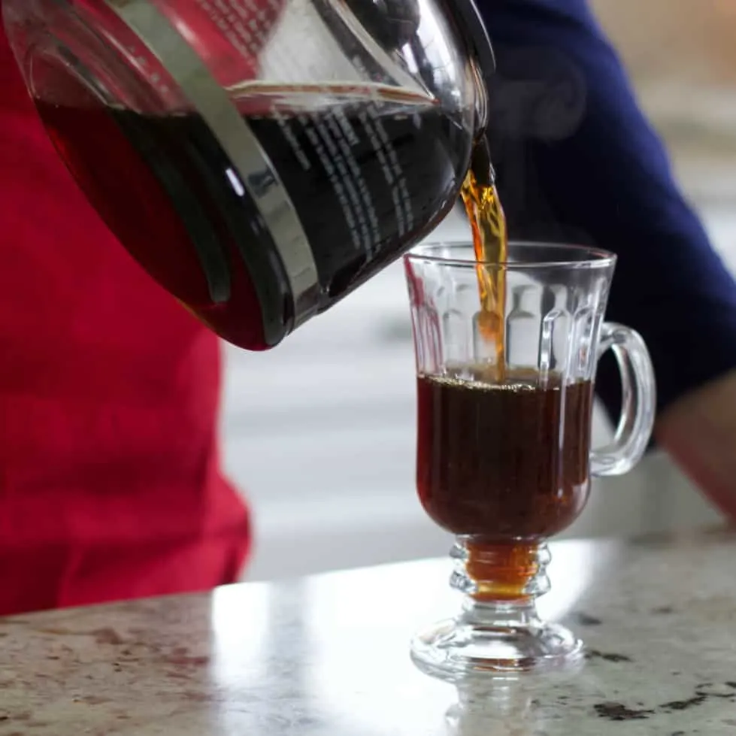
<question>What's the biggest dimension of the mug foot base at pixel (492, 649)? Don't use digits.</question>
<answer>Six centimetres</answer>
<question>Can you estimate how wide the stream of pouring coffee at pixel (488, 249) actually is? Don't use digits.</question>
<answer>One centimetre</answer>
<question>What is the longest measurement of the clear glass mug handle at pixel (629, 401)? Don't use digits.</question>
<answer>Five centimetres</answer>
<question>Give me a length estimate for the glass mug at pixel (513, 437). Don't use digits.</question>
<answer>Fifteen centimetres</answer>
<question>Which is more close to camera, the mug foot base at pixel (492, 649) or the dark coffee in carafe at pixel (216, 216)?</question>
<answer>The dark coffee in carafe</answer>
